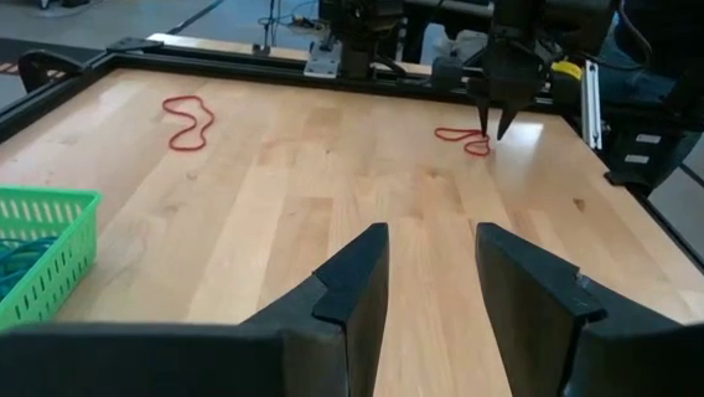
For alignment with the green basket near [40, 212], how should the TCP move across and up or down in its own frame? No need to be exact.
left: 0.27 meters; down: 0.07 meters
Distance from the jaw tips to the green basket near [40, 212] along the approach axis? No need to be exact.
0.17 meters
